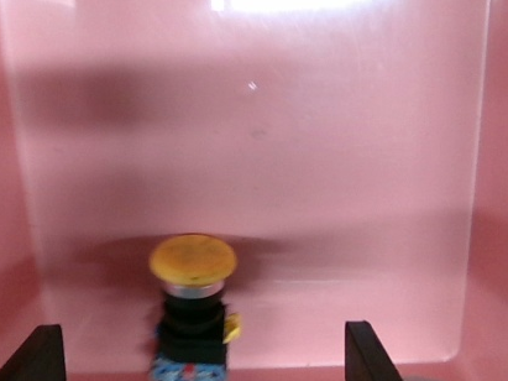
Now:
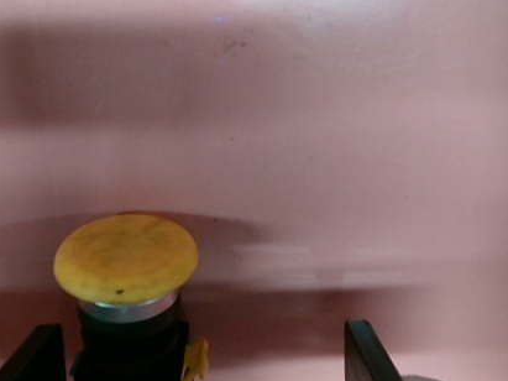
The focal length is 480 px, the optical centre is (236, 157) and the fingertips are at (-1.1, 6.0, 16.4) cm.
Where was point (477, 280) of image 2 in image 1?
[411, 276]
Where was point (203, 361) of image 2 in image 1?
[237, 328]
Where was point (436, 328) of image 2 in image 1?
[385, 309]
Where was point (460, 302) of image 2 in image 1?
[400, 291]
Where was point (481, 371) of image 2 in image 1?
[417, 340]
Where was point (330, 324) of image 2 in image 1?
[317, 307]
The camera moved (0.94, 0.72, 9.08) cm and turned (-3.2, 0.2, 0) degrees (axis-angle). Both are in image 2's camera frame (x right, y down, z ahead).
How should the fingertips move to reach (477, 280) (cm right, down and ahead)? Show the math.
In image 1: (411, 276)
Lens distortion: small
With the camera's turn undone = (411, 276) rotated by (3.2, -0.2, 0) degrees = (407, 248)
Parallax in x = 407 - 477 = -70 px
Pixels from centre = 407 - 236 = 171 px
Depth = (focal length * move right - pixels from centre * move ahead) / parallax = (480 * 0.94 - 171 * 9.08) / (-70) = (451.2 - 1552.68) / (-70) = -1101.48 / (-70) = 15.7 cm
Right of the camera = (x - centre x) * depth / focal length = (477 - 236) * 15.7 / 480 = 7.9 cm
Down from the camera = (y - centre y) * depth / focal length = (280 - 157) * 15.7 / 480 = 4.0 cm
From the fingertips = (right, down, depth) - fingertips = (7.9, 4.0, 15.7) - (-1.1, 6.0, 16.4) = (9.0, -2.0, -0.7) cm
Would the fingertips close on that exact spot? no
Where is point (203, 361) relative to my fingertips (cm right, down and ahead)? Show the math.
In image 1: (237, 328)
Lens distortion: small
With the camera's turn undone = (237, 328) rotated by (3.2, -0.2, 0) degrees = (235, 298)
Parallax in y = 298 - 361 = -63 px
Pixels from centre = 298 - 157 = 141 px
Depth = (focal length * move down - pixels from centre * move ahead) / parallax = (480 * 0.72 - 141 * 9.08) / (-63) = (345.6 - 1280.28) / (-63) = -934.68 / (-63) = 14.8 cm
Right of the camera = (x - centre x) * depth / focal length = (203 - 236) * 14.8 / 480 = -1.0 cm
Down from the camera = (y - centre y) * depth / focal length = (361 - 157) * 14.8 / 480 = 6.3 cm
From the fingertips = (right, down, depth) - fingertips = (-1.0, 6.3, 14.8) - (-1.1, 6.0, 16.4) = (0.1, 0.3, -1.6) cm
Would the fingertips close on that exact spot? yes
